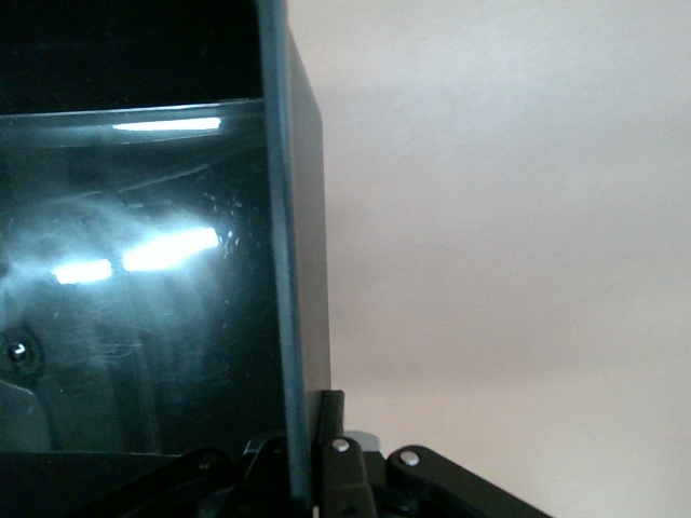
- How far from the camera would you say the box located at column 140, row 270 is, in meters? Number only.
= 0.193
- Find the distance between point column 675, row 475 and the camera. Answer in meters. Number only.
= 0.429
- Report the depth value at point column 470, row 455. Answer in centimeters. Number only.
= 41.7
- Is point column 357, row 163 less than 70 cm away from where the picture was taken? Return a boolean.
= true
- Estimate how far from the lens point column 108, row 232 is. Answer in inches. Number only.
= 7.5
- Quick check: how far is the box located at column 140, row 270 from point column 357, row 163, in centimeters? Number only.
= 20.3
